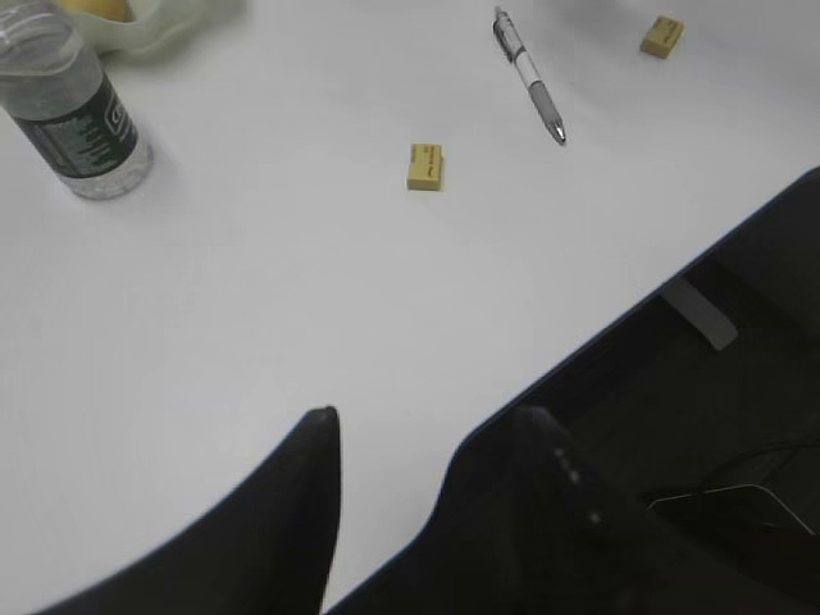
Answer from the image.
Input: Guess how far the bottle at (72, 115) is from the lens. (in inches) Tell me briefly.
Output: Relative to the camera, the bottle at (72, 115) sits at a depth of 14.2 in.
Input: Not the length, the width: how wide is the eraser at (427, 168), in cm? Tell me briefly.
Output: To fit around the eraser at (427, 168), the fingers should spread 2.2 cm.
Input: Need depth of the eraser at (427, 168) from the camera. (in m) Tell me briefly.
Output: The depth of the eraser at (427, 168) is 0.417 m.
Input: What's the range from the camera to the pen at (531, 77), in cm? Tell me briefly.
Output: The distance between the lens and the pen at (531, 77) is 47.3 cm.
